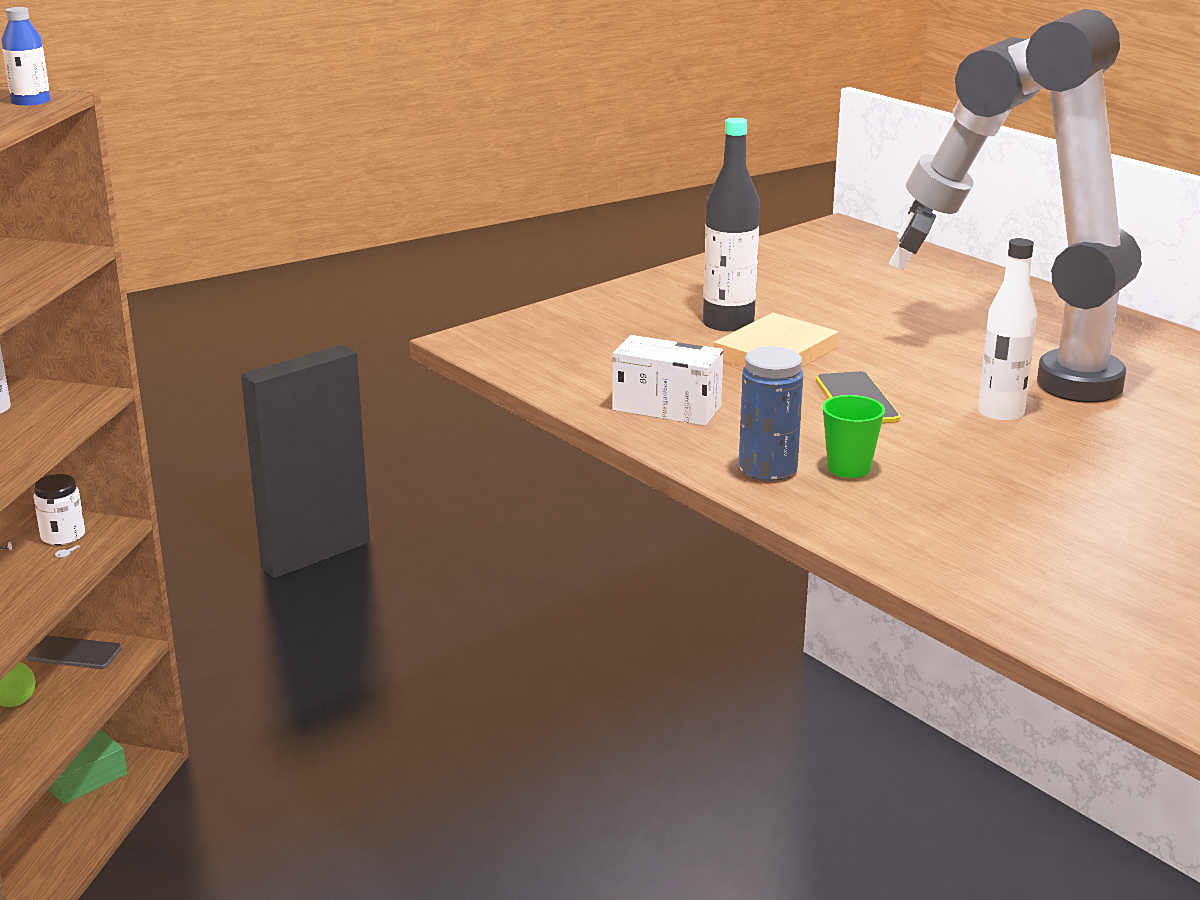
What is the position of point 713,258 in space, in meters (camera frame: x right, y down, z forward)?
(0.162, -0.274, 2.353)

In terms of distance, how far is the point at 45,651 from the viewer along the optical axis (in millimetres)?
2815

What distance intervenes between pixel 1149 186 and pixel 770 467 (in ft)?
2.762

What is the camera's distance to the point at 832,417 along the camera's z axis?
6.383 ft

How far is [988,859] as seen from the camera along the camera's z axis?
107.92 inches

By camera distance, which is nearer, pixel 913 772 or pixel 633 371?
pixel 633 371

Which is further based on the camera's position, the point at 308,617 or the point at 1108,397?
the point at 308,617

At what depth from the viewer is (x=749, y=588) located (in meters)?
3.516

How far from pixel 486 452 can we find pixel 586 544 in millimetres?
524

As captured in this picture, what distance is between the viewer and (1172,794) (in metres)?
2.683

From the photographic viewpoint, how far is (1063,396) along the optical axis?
85.71 inches

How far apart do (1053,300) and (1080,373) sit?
1.183 ft

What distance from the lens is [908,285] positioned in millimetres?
2561

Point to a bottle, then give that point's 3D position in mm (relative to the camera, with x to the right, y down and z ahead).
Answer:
(1009, 339), at (516, -139, 2075)

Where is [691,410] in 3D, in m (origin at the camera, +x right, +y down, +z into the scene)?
(0.117, -0.050, 2.105)

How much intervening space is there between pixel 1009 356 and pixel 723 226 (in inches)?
18.21

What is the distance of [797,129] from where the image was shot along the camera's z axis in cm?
620.3

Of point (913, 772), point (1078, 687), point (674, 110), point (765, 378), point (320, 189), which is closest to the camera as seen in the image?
point (1078, 687)
